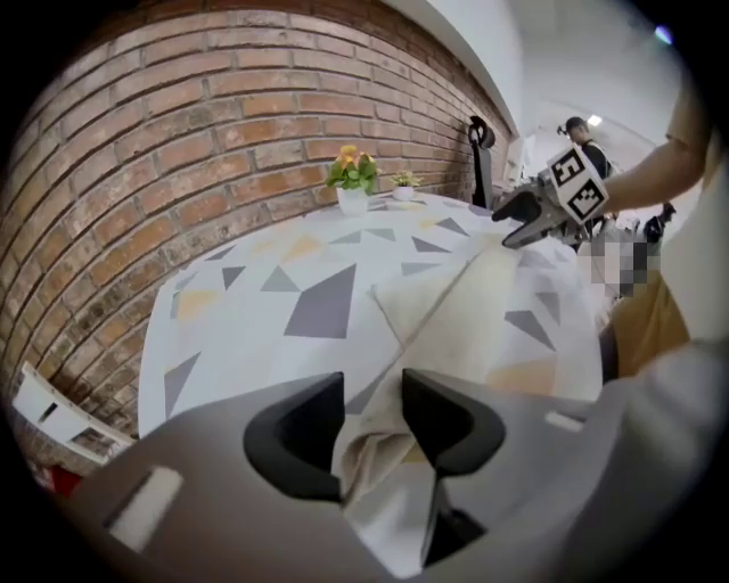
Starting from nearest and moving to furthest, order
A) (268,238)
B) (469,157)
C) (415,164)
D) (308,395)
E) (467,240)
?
(308,395), (467,240), (268,238), (415,164), (469,157)

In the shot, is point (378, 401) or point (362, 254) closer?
point (378, 401)

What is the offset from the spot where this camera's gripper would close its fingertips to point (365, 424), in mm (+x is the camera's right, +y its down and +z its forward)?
(-10, 49, 0)

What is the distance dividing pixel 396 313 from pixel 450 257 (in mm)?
141

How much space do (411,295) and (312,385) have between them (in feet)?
0.438

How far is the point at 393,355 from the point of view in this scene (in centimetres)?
13.3

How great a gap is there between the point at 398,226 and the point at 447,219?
0.440 ft

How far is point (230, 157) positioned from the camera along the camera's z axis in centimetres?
22.9

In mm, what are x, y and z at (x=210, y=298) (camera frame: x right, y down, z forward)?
(-219, 13, 187)

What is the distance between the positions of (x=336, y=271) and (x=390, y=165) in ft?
1.675

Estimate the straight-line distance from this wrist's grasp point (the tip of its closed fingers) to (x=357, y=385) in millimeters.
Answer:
24

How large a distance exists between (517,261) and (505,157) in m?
2.413

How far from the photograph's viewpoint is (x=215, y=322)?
157 millimetres

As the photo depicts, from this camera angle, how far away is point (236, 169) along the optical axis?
9.79 inches

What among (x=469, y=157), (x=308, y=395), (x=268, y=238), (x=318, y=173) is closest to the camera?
(x=308, y=395)

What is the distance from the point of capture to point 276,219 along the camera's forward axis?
1.193 feet

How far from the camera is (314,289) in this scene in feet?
0.642

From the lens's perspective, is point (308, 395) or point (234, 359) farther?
point (234, 359)

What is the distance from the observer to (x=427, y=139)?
557mm

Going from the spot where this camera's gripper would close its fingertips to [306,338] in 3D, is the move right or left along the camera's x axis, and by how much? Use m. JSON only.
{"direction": "left", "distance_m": 0.063}

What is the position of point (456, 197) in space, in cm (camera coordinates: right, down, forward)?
(57.9, -60.6, 97.3)

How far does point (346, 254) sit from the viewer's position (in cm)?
25.2

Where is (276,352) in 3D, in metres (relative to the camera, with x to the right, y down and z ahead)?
(-0.081, 0.056, 0.135)

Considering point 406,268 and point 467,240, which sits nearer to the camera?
point 406,268

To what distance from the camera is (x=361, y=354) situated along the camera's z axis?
0.441ft

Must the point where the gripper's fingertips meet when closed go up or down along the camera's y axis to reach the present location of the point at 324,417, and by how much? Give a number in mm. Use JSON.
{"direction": "down", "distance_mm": 21}

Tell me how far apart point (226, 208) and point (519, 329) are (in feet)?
1.686
